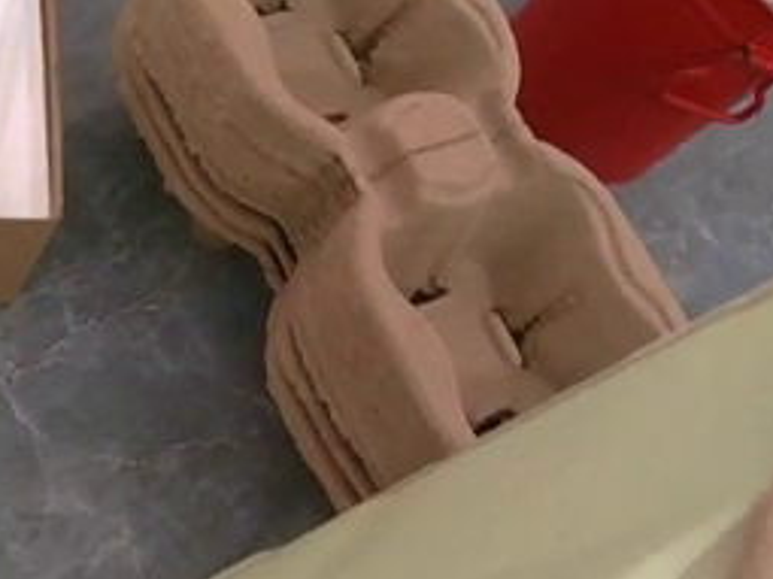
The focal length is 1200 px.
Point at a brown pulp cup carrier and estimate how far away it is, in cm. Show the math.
Position in the image: (313, 43)
Endpoints: (201, 230), (515, 53)
Span in the image = √((515 - 201)² + (230 - 53)²) = 360 px
Actual span ≈ 11.2 cm
Depth = focal length × actual span / span in the image = 1200 × 11.2 / 360 = 37.3 cm
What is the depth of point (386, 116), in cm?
34.3
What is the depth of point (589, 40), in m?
0.465
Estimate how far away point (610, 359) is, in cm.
36.6
